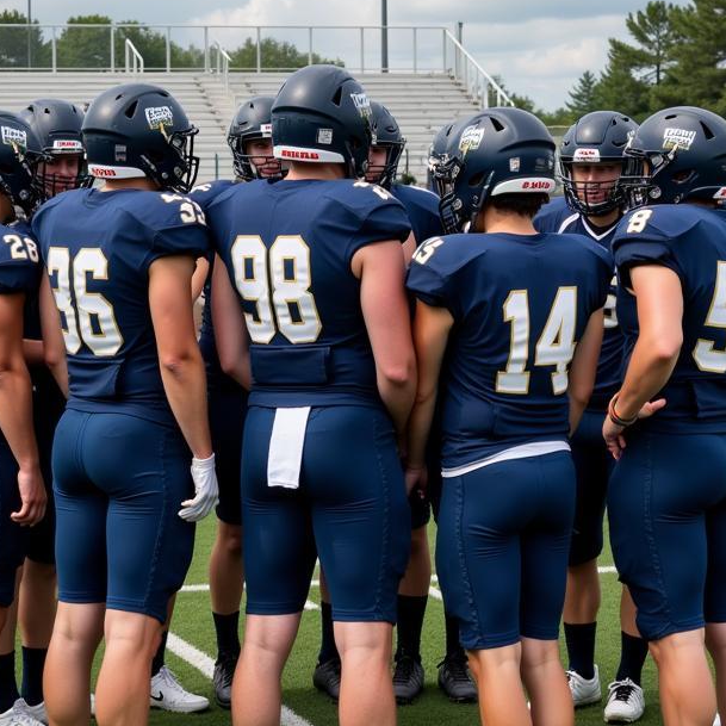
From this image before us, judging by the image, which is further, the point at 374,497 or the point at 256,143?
the point at 256,143

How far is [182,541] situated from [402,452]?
73cm

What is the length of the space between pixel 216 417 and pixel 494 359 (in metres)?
1.52

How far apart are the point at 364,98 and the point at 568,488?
4.45 ft

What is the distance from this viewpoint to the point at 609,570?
7.64m

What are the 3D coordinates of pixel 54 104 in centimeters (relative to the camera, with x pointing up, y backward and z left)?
(100, -556, 119)

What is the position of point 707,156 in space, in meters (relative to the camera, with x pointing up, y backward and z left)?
(0.65, -4.55, -1.09)

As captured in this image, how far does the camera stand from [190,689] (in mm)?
6064

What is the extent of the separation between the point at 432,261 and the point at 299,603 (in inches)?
44.3

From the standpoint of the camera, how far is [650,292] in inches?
170

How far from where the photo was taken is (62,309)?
4438 millimetres

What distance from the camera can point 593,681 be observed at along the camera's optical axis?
19.3ft

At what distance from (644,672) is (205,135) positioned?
33451mm

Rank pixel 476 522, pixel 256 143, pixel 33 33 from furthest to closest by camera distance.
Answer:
pixel 33 33, pixel 256 143, pixel 476 522

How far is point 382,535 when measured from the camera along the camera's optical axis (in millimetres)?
4329

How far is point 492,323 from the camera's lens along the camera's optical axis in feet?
13.9

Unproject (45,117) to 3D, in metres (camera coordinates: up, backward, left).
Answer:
(0.93, -5.47, 1.20)

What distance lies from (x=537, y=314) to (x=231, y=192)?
987 mm

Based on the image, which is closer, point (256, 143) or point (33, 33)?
point (256, 143)

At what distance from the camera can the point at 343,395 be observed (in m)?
4.29

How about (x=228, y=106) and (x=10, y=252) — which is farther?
(x=228, y=106)

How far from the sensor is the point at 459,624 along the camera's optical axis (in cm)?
437

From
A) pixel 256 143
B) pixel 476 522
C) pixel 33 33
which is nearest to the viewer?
pixel 476 522
